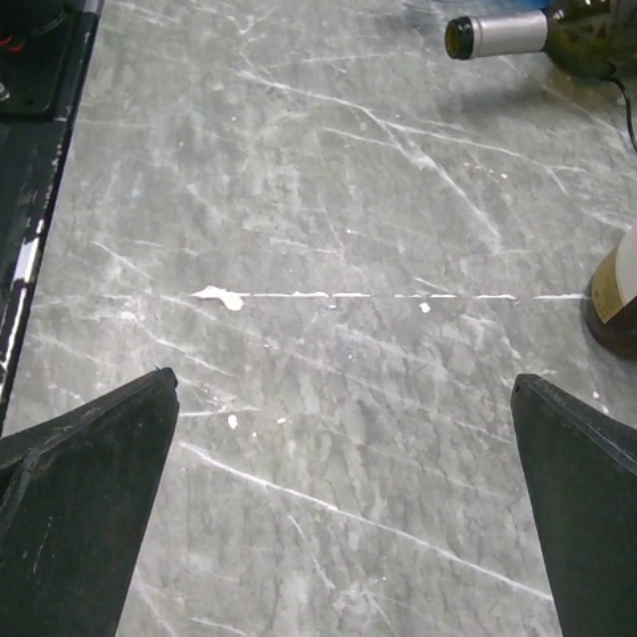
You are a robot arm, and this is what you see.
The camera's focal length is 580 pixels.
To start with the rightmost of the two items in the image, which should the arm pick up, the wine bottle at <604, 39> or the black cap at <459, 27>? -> the wine bottle
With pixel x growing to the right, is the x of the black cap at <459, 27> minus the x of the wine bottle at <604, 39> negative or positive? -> negative
